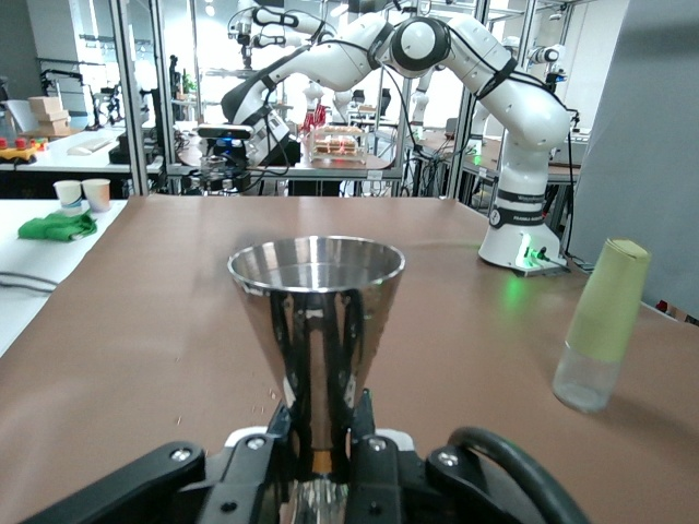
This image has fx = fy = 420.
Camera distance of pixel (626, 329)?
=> 534 mm
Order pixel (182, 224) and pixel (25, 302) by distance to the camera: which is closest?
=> pixel (25, 302)
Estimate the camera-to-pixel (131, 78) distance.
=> 1306 mm
